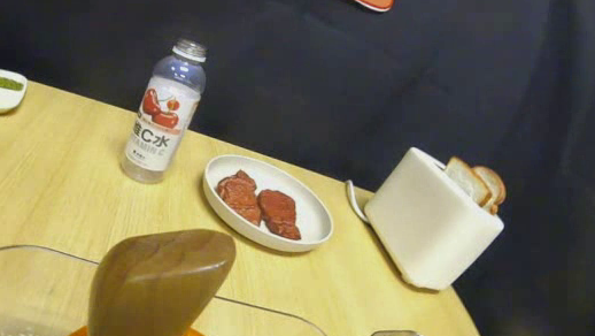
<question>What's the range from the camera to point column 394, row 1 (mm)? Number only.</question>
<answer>663</answer>
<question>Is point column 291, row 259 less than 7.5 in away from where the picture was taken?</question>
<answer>No</answer>
